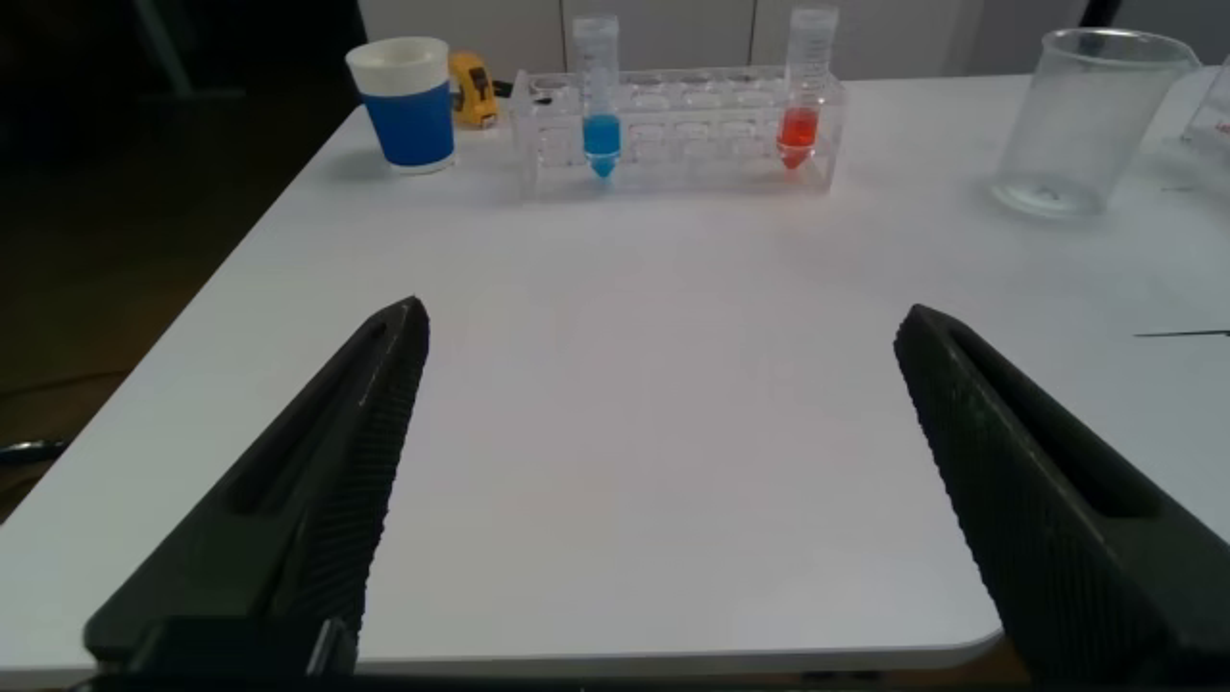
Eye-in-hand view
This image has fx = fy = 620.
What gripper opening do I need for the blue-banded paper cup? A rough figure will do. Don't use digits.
six centimetres
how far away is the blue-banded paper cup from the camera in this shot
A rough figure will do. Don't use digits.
forty-six centimetres
